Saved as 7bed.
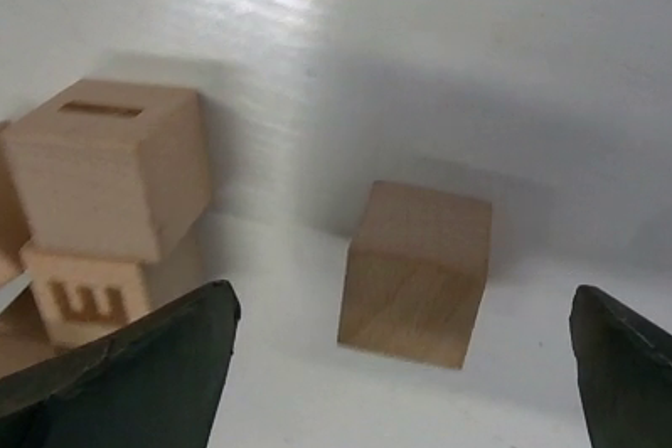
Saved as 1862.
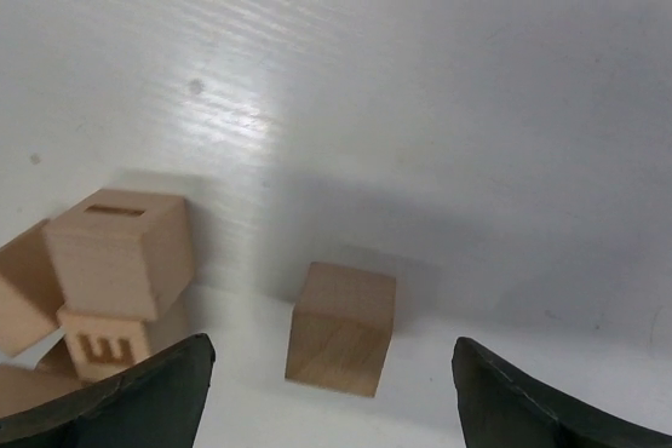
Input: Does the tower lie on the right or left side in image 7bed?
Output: left
